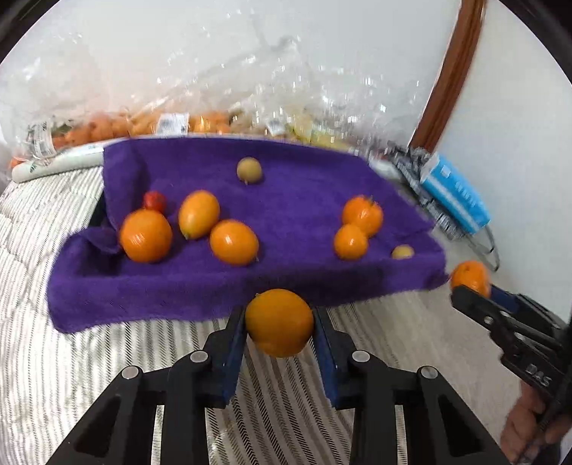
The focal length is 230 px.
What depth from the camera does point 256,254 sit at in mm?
172

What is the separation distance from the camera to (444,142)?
1.766ft

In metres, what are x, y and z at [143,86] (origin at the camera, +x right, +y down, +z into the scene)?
(-0.226, -0.244, 0.271)

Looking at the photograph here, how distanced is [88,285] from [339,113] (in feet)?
1.334

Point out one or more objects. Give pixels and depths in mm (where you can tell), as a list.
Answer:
- smooth orange [278, 322]: 96 mm
- purple towel [302, 201]: 260 mm
- small red fruit [154, 200]: 176 mm
- small greenish fruit [248, 170]: 249 mm
- striped bedding [29, 369]

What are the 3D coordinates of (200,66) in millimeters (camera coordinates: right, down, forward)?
(-130, -264, 281)

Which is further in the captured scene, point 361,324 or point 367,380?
point 361,324

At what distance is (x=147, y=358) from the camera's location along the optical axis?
4.39 inches

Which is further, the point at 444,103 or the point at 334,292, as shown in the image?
the point at 444,103

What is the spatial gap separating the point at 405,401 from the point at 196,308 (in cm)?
12.2

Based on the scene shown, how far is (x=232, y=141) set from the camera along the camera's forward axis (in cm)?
27.1

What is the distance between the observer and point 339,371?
0.222 feet

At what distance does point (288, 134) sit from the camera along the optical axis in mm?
334

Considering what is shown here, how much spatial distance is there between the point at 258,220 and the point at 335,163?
170mm

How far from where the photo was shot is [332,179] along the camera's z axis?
12.45 inches

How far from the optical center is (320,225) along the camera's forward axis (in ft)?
0.778

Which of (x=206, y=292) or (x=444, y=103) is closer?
(x=206, y=292)

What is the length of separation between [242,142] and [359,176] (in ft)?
0.561
